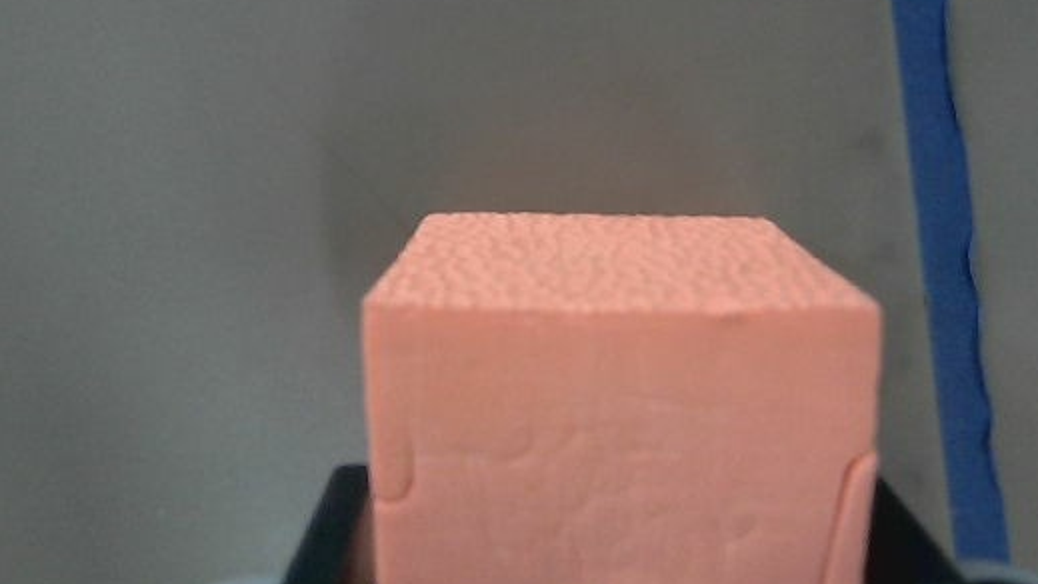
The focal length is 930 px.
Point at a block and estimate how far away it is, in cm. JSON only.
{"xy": [625, 403], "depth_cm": 10.7}
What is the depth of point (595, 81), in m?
0.16
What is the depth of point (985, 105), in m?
0.16
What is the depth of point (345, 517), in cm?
13.0
